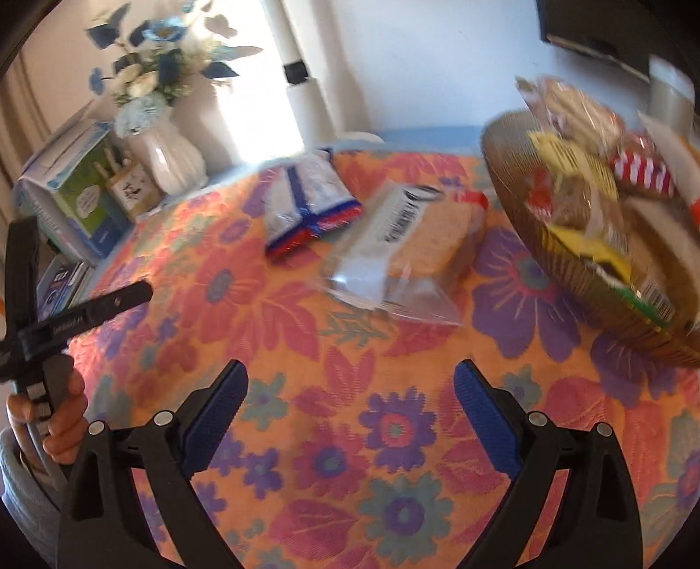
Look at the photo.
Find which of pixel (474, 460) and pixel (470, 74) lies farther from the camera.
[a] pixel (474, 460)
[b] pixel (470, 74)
b
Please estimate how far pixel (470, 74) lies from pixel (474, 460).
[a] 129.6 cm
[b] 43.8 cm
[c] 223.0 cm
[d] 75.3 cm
b
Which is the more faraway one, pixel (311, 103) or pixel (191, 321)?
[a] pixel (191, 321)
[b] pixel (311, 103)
b
